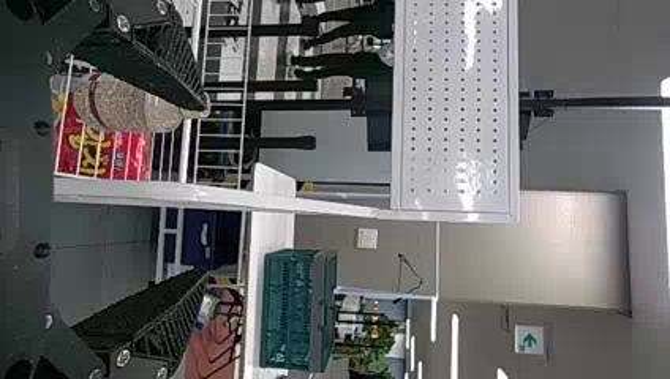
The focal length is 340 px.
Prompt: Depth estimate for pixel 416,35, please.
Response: Roughly 0.551 meters.

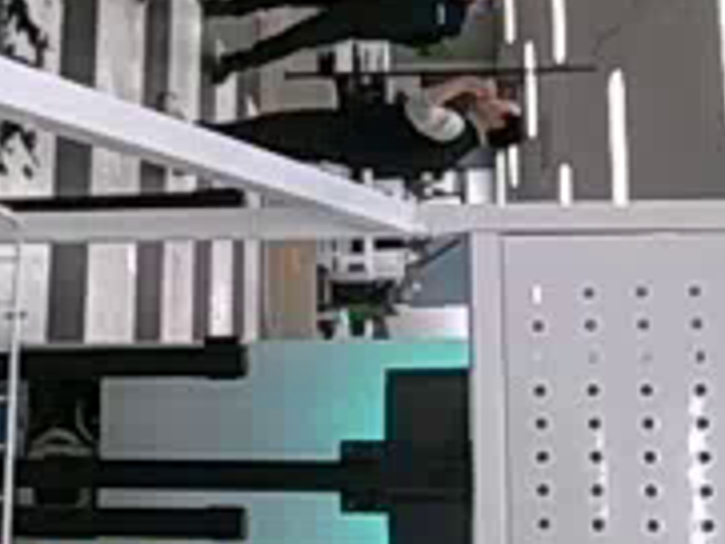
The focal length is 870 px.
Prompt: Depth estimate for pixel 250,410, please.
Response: Roughly 2.134 meters.

